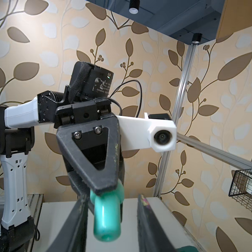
how far from the arm shell at (14,174) are the gripper tips right now
Measure in centimetres. Tell me briefly.
The arm shell at (14,174) is 44.8 cm away.
Tell me the sideways distance I'd have to cover to line up with the teal stamp at (106,218). Measure in centimetres. Tell me briefly.
For the teal stamp at (106,218): 0.5 cm to the left.
